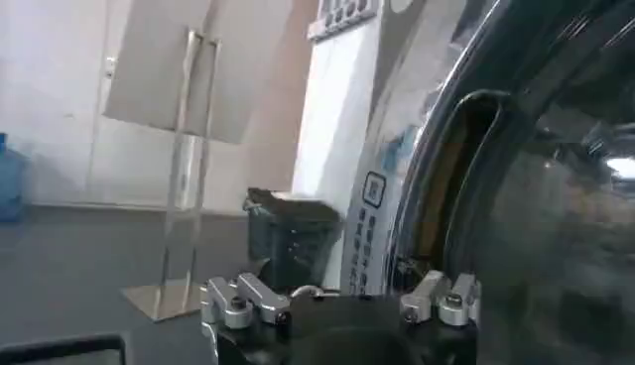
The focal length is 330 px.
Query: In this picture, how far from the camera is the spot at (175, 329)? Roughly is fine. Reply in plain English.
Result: In this image, the depth of the spot at (175, 329) is roughly 1.0 metres.
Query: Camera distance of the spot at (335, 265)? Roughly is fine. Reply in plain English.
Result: The image puts the spot at (335, 265) at a depth of 1.5 metres.
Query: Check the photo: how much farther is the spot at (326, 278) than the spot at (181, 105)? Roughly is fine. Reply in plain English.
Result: The range offset of the spot at (326, 278) beyond the spot at (181, 105) is 0.4 metres.
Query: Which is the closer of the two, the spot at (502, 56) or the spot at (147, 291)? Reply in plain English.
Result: Between the spot at (502, 56) and the spot at (147, 291), the lens is nearest to the spot at (502, 56).
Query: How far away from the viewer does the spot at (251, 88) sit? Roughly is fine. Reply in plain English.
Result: The estimated depth of the spot at (251, 88) from the camera is 1.3 metres.
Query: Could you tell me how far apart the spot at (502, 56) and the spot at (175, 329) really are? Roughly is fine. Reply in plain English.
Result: As the crow flies, the spot at (502, 56) to the spot at (175, 329) is 1.2 metres.
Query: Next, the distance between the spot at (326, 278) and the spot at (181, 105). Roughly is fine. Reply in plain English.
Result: In the real scene, the spot at (326, 278) and the spot at (181, 105) are separated by 0.9 metres, point to point.
